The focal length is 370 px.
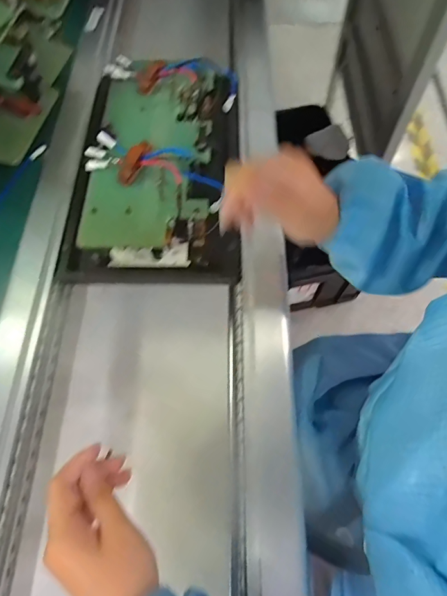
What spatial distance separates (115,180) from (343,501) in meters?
0.435

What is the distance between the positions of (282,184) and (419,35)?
83.8 cm

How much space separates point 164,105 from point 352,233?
11.80 inches

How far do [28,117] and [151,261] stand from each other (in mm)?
231

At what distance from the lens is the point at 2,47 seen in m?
0.405

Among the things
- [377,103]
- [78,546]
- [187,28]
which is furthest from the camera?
[377,103]

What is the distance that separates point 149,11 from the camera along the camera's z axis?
90.1 cm

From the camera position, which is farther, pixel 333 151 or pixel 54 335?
pixel 333 151

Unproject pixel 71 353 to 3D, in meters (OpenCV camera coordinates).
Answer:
(-0.199, 0.073, 0.483)

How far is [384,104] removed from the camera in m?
1.026

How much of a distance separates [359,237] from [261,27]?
47.8 centimetres

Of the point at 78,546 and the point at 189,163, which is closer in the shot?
the point at 78,546

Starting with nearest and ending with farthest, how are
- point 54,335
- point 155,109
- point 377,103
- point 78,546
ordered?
point 78,546
point 54,335
point 155,109
point 377,103

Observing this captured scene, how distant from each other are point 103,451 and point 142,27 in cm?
98.9

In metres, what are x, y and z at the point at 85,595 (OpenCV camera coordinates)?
(-0.094, 0.202, 0.251)

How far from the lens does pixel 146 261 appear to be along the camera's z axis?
1.377ft

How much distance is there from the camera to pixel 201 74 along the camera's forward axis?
0.456m

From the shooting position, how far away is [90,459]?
11.63 inches

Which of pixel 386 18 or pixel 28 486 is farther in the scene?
pixel 386 18

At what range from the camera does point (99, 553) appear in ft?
0.851

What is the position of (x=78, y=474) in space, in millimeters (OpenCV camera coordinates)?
(-111, 136, 284)

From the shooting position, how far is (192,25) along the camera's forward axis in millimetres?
923

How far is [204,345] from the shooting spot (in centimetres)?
49.3
